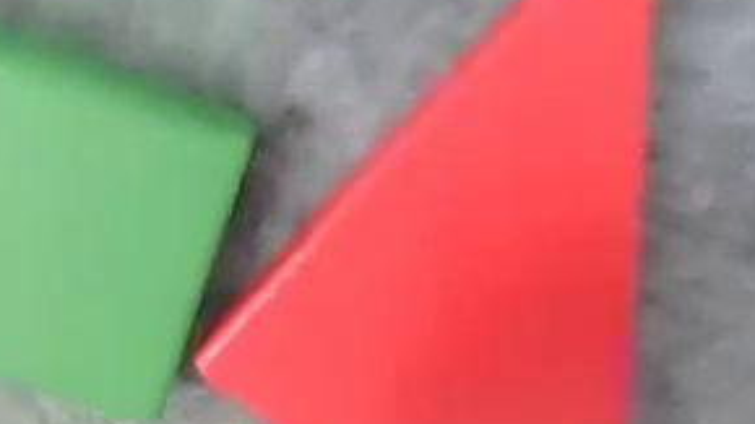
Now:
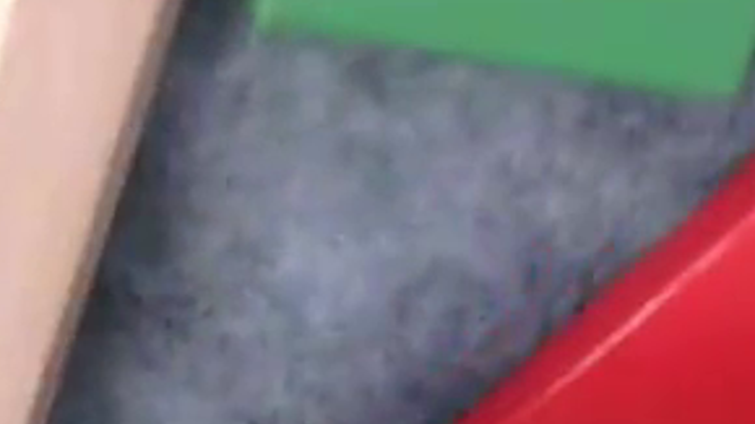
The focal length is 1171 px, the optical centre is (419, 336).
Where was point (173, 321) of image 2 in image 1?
out of view
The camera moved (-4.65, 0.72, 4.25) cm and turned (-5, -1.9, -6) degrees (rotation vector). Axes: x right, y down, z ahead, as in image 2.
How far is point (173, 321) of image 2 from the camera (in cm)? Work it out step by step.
In image 1: out of view, so can't triangulate
Depth ≈ 10.9 cm
